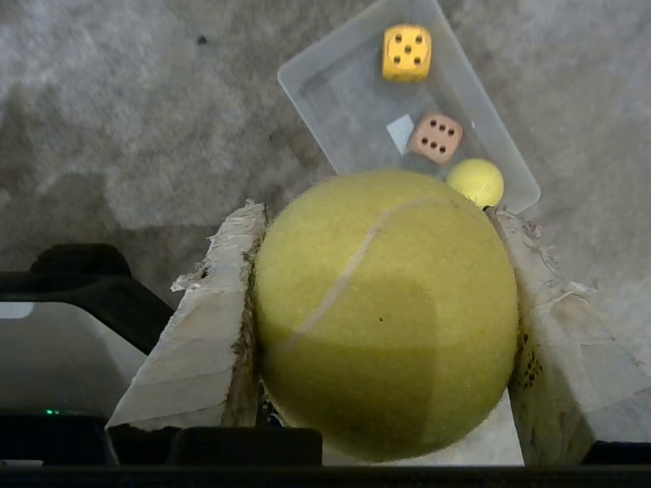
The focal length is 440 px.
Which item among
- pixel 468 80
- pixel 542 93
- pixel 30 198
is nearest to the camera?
pixel 468 80

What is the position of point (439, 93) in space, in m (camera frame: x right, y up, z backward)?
(0.138, 0.182, -0.522)

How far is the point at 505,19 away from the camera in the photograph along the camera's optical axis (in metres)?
0.51

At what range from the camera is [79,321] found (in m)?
0.34

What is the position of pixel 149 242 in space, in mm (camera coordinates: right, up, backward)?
(-235, 2, -588)

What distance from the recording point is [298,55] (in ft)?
1.67

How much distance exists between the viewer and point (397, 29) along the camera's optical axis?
1.541 ft

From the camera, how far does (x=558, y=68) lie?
51.4 centimetres

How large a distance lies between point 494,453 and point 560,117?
0.47 meters

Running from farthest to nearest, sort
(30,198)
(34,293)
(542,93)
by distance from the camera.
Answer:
(30,198), (542,93), (34,293)

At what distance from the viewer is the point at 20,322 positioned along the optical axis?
339mm

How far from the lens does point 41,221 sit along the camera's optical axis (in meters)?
0.59

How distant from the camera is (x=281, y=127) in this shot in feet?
1.80

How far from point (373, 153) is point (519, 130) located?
182 millimetres

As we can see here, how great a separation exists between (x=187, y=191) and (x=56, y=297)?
0.856 ft

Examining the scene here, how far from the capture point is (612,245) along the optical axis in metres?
0.55

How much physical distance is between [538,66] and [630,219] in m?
0.23

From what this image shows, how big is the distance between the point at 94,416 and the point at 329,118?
0.40 meters

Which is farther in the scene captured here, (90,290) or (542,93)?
(542,93)

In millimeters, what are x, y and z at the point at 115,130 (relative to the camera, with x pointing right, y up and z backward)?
(-268, 145, -563)

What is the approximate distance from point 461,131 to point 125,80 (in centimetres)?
41.6

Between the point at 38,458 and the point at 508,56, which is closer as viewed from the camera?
the point at 38,458

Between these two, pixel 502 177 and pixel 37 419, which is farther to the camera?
pixel 502 177
